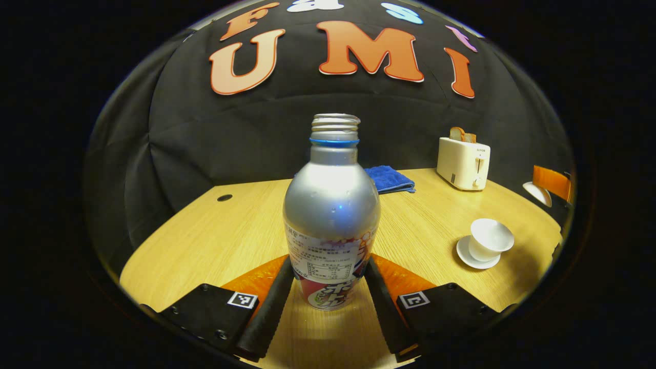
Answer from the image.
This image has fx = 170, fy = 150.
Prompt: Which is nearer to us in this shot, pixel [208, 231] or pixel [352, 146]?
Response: pixel [352, 146]

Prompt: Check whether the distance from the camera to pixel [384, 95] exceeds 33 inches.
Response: Nope

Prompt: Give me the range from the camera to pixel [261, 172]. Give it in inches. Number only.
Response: 20

